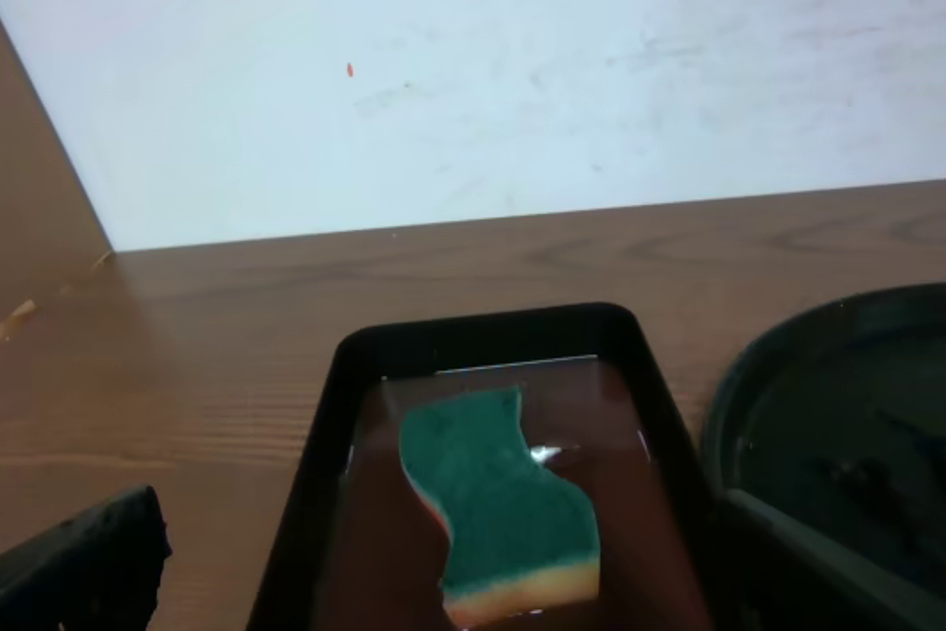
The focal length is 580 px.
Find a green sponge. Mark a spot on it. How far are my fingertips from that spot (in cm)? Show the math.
Where the fingertips would meet: at (430, 519), depth: about 9.5 cm
Green sponge: at (512, 512), depth: about 25.4 cm
Ahead = object depth - fingertip depth = 25.4 - 9.5 = 15.9 cm
Right of the fingertips: about 3.4 cm
Down from the fingertips: about 5.3 cm
Straight-line distance = sqrt(ahead^2 + right^2 + down^2) = sqrt(15.9^2 + 3.4^2 + 5.3^2) = 17.1 cm
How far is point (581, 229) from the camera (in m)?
0.56
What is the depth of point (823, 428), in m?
0.30
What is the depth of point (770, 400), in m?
0.32
